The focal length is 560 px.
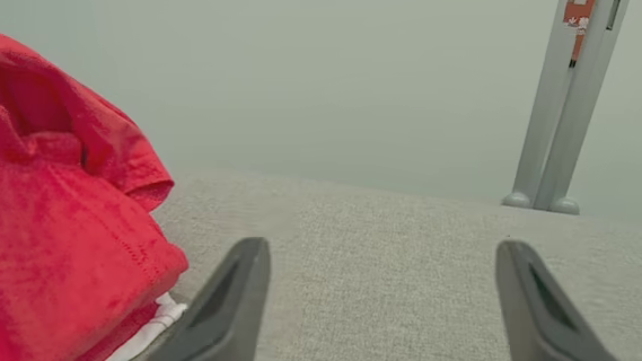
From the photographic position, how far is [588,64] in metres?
0.664

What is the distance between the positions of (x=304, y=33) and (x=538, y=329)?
25.72 inches

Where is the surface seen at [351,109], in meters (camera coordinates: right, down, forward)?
(0.041, -0.091, 0.729)

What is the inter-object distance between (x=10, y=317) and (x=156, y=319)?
0.071 m

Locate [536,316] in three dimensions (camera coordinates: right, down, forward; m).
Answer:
(0.034, 0.021, 0.082)

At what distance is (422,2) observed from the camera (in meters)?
0.662

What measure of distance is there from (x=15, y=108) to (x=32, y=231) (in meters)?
0.066

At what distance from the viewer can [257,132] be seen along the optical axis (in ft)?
2.496

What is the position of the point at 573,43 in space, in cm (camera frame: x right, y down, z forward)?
(30.5, -16.6, 65.6)

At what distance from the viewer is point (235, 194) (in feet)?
1.376

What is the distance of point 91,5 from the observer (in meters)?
0.722

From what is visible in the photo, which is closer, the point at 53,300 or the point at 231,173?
the point at 53,300

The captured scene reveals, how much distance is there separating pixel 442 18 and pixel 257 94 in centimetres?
25.2

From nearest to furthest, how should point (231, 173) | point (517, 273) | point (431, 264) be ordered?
point (517, 273) → point (431, 264) → point (231, 173)

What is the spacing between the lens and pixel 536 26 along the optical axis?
653 millimetres

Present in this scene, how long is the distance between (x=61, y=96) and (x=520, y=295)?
0.841 feet

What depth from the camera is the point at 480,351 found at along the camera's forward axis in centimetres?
26.5

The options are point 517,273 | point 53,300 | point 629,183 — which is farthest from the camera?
point 629,183

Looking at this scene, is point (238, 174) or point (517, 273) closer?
point (517, 273)

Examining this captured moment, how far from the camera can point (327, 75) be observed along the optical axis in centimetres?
71.5

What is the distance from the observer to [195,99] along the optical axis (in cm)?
75.4

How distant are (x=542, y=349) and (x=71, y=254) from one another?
0.730 feet

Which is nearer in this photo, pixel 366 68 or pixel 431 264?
pixel 431 264
